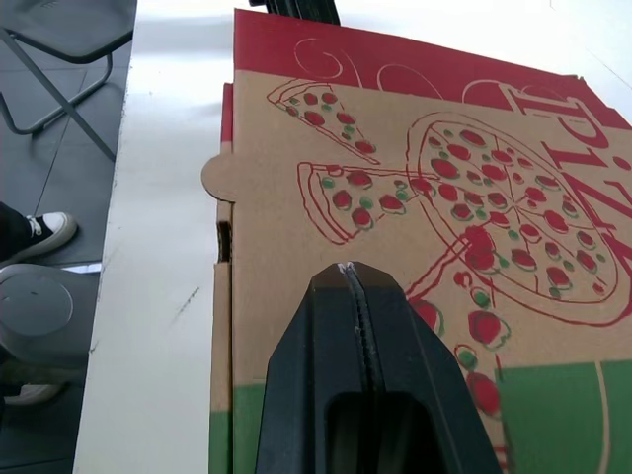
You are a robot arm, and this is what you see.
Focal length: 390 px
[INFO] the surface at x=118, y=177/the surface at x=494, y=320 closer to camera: the surface at x=494, y=320
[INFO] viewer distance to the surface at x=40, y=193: 106.6 cm
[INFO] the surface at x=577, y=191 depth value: 16.3 cm
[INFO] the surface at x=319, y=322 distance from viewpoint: 6.8 cm
